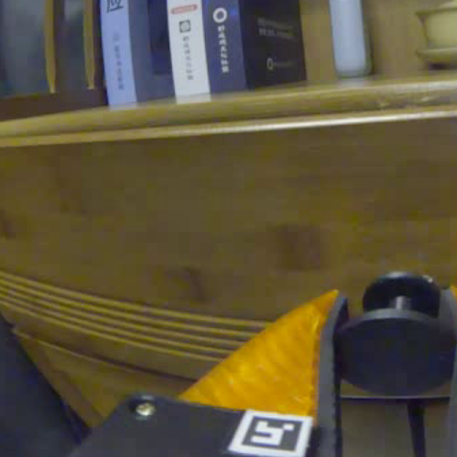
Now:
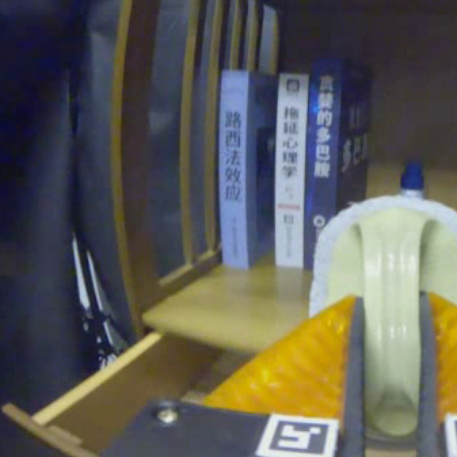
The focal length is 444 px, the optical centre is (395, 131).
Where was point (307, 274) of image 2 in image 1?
[210, 93]
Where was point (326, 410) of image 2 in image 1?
on the gripper
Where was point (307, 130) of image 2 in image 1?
out of view
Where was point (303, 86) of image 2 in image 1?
out of view
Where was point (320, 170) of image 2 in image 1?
out of view
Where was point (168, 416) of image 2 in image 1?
on the gripper
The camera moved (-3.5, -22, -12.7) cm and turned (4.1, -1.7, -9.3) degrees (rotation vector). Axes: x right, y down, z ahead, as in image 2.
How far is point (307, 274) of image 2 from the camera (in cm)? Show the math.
In image 1: (210, 93)
Lens distortion: too large to triangulate
Depth by eye ~ 47.2 cm
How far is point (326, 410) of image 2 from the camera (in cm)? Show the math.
In image 1: it moves with the camera, so can't triangulate
Depth by eye ~ 7.3 cm
